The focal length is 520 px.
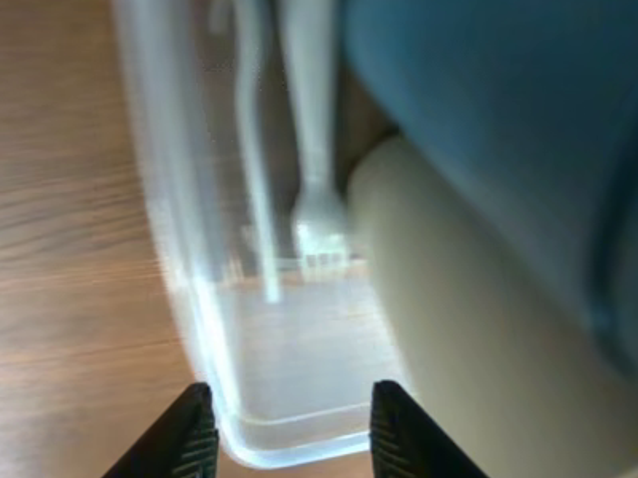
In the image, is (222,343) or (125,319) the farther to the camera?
(222,343)

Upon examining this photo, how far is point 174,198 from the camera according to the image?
23.6 centimetres

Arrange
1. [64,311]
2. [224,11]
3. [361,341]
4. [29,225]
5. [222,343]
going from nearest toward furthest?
1. [224,11]
2. [29,225]
3. [64,311]
4. [222,343]
5. [361,341]

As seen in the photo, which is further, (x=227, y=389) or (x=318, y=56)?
(x=227, y=389)

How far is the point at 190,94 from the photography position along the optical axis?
215 millimetres

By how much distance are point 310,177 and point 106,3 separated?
11.1 cm

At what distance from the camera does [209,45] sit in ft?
0.68

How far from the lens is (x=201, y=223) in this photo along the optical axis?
24.5cm

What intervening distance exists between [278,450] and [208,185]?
0.630 ft

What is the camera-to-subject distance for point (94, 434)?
297 mm

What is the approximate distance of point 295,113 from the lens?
0.748 ft

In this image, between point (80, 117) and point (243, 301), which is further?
point (243, 301)

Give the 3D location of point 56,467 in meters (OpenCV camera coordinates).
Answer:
(-0.156, 0.136, 0.304)

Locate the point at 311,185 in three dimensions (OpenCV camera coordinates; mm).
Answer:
(-4, -25, 244)

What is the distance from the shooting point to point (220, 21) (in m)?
0.20

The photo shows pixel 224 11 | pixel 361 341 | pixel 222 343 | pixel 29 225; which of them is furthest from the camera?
pixel 361 341

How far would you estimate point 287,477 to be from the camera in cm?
35.4

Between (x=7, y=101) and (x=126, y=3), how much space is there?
0.06 m

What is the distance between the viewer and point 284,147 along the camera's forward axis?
0.23 meters

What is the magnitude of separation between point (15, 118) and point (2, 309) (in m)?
0.10

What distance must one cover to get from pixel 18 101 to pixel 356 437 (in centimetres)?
27.8

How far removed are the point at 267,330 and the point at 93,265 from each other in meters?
0.10

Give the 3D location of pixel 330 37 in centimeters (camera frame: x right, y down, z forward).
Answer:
(0.5, -8.4, 21.5)
